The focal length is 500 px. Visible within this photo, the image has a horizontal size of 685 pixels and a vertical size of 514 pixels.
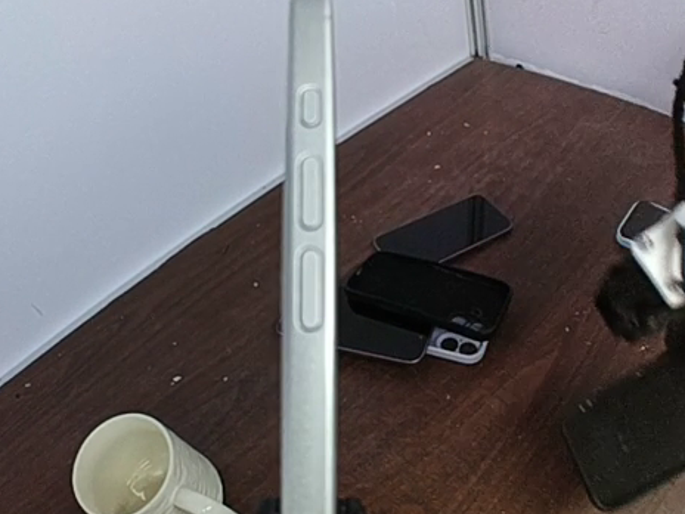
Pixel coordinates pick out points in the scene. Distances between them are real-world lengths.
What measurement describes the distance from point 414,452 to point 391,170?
0.388m

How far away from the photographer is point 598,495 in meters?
0.251

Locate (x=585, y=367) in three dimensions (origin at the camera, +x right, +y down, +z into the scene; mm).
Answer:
(214, 95, 394)

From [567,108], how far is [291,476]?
76.0 cm

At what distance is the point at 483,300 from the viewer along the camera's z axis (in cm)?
44.5

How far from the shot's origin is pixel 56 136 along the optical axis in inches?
18.78

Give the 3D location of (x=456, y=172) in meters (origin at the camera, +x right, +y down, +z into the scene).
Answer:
(0.148, -0.109, 0.623)

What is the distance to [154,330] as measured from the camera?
52.8cm

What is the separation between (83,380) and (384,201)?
415 mm

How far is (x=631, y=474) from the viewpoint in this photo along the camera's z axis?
0.245 metres

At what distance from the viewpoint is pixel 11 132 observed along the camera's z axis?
0.439 m

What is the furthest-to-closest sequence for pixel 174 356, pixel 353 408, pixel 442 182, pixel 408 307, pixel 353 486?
pixel 442 182
pixel 174 356
pixel 408 307
pixel 353 408
pixel 353 486

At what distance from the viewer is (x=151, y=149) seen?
0.564 m

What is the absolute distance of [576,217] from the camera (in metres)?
0.523

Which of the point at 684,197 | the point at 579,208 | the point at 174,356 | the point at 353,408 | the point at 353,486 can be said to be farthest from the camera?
the point at 579,208

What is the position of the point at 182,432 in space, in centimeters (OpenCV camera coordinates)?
(-14.7, 16.3, 42.6)

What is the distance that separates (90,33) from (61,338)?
370 millimetres

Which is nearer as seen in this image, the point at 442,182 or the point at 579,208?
the point at 579,208

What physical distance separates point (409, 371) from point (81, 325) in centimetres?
40.5

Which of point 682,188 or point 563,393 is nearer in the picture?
point 682,188

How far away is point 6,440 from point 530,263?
609mm

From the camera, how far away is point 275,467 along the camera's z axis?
15.26 inches

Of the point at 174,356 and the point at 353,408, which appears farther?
the point at 174,356
